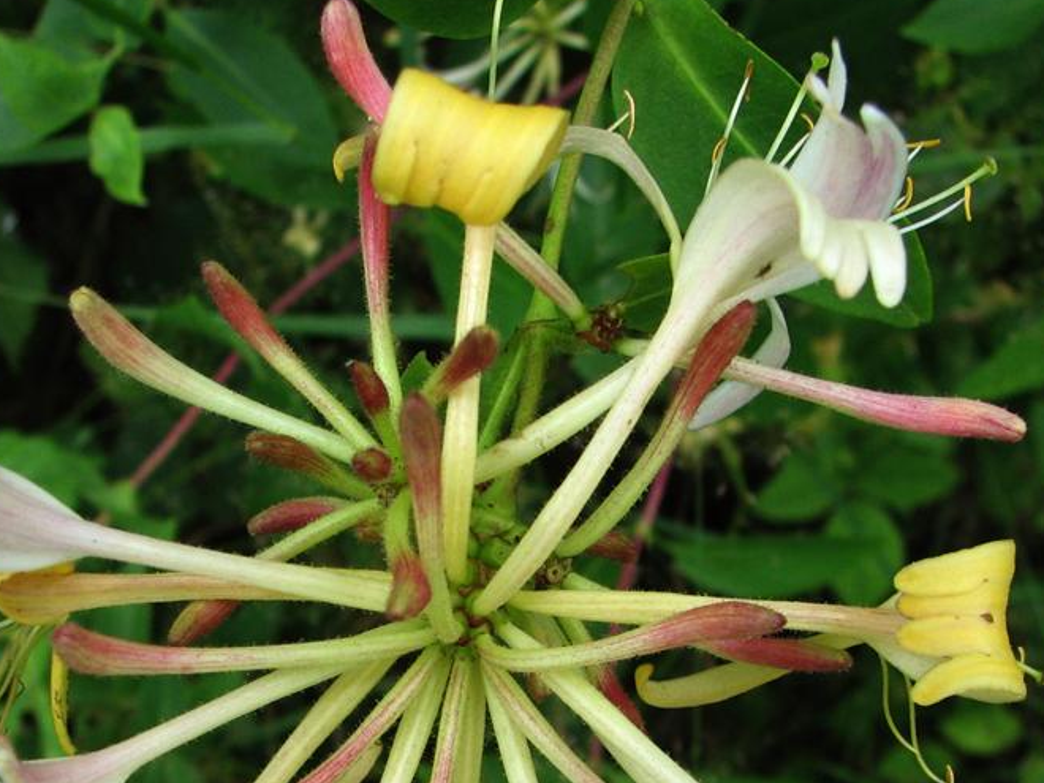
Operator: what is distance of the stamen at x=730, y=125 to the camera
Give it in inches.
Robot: 7.2 inches
